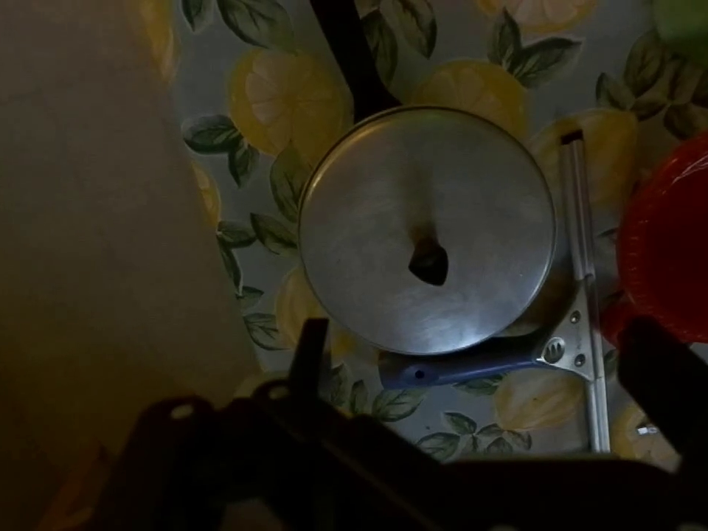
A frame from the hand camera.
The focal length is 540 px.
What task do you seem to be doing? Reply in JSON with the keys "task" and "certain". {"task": "unclear; the gripper is over a table with a lidded pan and a squeegee, possibly to handle one of them", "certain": false}
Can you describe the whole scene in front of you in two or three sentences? I'm looking down in dim light at a table covered with a cloth printed with lemons and green leaves. A lidded pan with a dark handle sits in the middle, with a squeegee beside it and a red, round item at the right edge. My dark gripper shows along the bottom of the view, and a plain floor is visible on the left.
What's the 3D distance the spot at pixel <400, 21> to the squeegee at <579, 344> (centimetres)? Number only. 26.0
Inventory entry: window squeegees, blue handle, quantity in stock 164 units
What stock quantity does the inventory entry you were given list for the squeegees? 164 units
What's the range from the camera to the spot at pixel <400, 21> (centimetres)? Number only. 34.1
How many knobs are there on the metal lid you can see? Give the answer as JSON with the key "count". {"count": 1}
